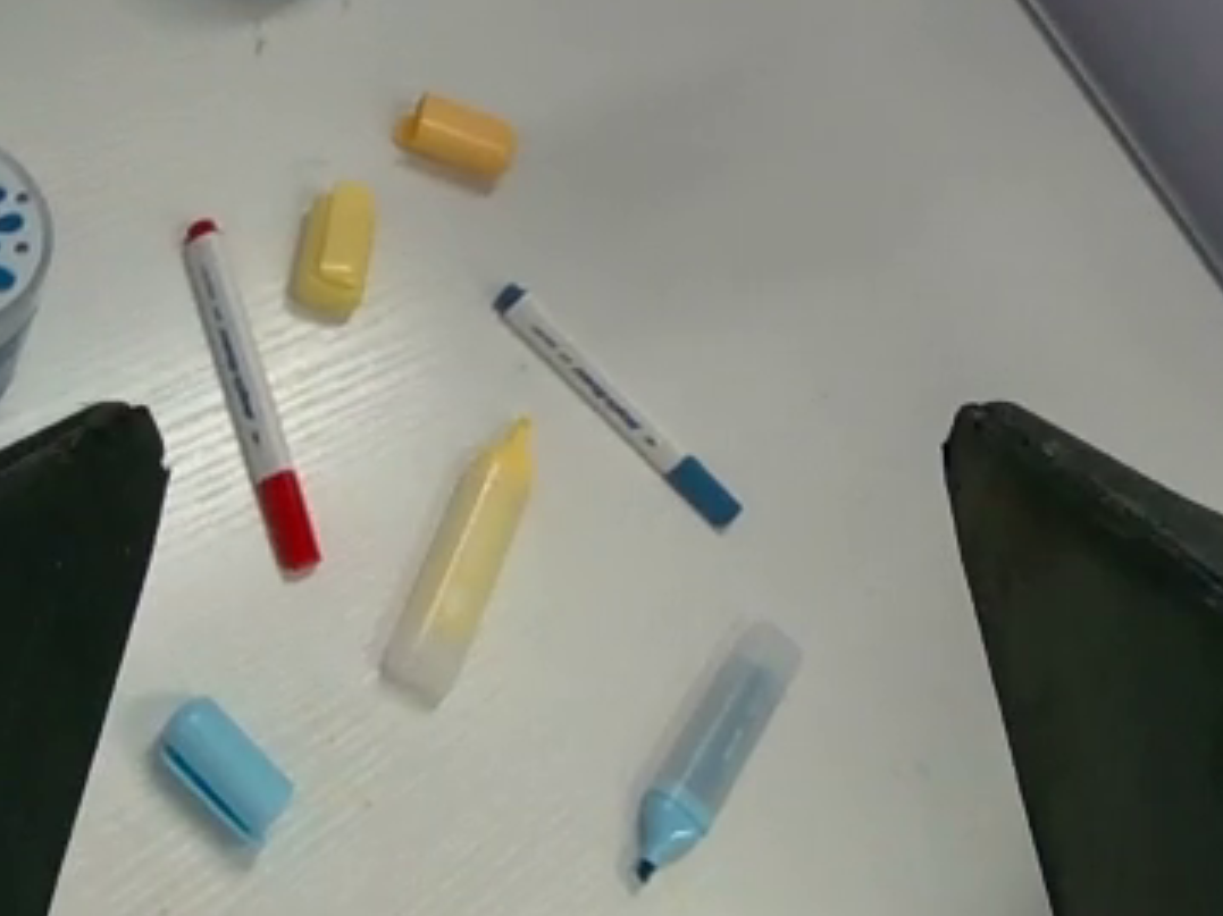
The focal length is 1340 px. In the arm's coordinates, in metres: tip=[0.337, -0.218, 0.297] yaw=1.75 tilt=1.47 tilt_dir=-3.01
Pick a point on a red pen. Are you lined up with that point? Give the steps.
Red pen: pixel (226, 321)
Where the gripper would land if it went straight down: (106, 842)
Error right in the image ≈ 0.007 m
Error up in the image ≈ 0.161 m
Image right, in the arm's axes = (cos(yaw), sin(yaw)) = (cos(1.75), sin(1.75)) = (-0.178, 0.984)
Image up, in the arm's axes = (-sin(yaw), cos(yaw)) = (-0.984, -0.178)
Move = error right · image right + error up · image up = 0.007 · (-0.178, 0.984) + 0.161 · (-0.984, -0.178) = (-0.160, -0.022) m
New position = tip + move = (0.337, -0.218) + (-0.160, -0.022) = (0.177, -0.240) m
Length of the move = √((-0.160)² + (-0.022)²) = 0.162 m
Lined up (within 0.02 m)? 0.162 ≥ 0.02, so no
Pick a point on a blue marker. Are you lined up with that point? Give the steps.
Blue marker: pixel (723, 730)
Where the gripper would land if it went straight down: (106, 842)
Error right in the image ≈ 0.197 m
Error up in the image ≈ 0.052 m
Image right, in the arm's axes = (cos(yaw), sin(yaw)) = (cos(1.75), sin(1.75)) = (-0.178, 0.984)
Image up, in the arm's axes = (-sin(yaw), cos(yaw)) = (-0.984, -0.178)
Move = error right · image right + error up · image up = 0.197 · (-0.178, 0.984) + 0.052 · (-0.984, -0.178) = (-0.086, 0.185) m
New position = tip + move = (0.337, -0.218) + (-0.086, 0.185) = (0.251, -0.033) m
Length of the move = √((-0.086)² + 0.185²) = 0.204 m
Lined up (within 0.02 m)? 0.204 ≥ 0.02, so no
